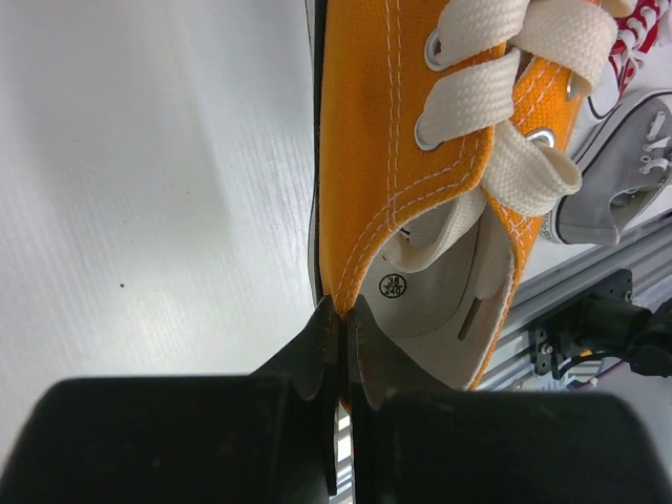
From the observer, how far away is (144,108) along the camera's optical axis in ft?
0.788

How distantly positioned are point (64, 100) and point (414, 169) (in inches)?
8.46

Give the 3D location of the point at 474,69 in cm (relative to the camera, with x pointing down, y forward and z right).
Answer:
(-4.1, 9.1, 3.0)

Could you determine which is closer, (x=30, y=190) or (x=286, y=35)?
(x=30, y=190)

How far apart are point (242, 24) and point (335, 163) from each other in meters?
0.196

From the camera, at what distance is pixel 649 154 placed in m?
0.428

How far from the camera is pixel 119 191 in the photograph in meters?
0.242

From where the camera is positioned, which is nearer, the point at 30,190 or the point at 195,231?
the point at 30,190

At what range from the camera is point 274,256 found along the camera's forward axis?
29.7cm

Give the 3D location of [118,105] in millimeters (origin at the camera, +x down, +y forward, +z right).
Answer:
(-85, 234, -128)

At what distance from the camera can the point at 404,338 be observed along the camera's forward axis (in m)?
0.161

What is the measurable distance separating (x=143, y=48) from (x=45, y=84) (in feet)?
0.180

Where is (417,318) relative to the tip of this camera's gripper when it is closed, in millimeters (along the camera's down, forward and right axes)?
(6, 9, 28)

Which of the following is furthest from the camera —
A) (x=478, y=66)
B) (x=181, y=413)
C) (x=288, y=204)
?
(x=288, y=204)

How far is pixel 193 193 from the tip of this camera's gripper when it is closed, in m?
0.159

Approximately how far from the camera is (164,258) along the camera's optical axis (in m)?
0.260

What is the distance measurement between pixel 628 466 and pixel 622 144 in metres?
0.505

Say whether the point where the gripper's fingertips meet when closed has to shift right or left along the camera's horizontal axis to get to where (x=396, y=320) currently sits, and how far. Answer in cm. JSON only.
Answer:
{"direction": "right", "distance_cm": 2.0}

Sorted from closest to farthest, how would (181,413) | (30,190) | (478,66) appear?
(181,413) → (478,66) → (30,190)

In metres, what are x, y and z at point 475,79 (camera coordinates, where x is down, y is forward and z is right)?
(-0.039, 0.091, 0.030)

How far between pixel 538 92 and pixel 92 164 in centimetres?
23.3

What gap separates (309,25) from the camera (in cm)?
27.0

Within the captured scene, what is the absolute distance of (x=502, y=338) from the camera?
17.36 inches

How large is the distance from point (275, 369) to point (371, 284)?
0.075m

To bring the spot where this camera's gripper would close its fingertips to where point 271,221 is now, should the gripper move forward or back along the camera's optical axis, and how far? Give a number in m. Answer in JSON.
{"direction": "forward", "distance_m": 0.142}

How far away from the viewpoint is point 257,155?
0.279 metres
